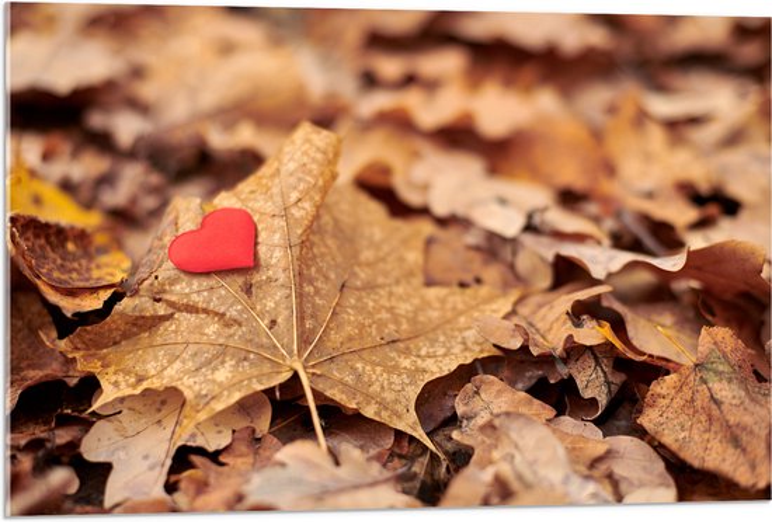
Question: Need to know the nearer one: the yellow leaf at (45,199) or the curled dry leaf at (294,302).
Answer: the curled dry leaf

Question: Tell me which of point (764,162) and the red heart at (216,243) is more distant from the lens.
Answer: point (764,162)

Question: Out of the leaf stem at (310,404) and point (409,66), which one is the farther away?
Answer: point (409,66)

Question: depth of point (160,430)
In cm, please.
Answer: 34.1 centimetres

Question: What's the depth to point (420,155)? In cm, please.
Answer: 50.4 centimetres

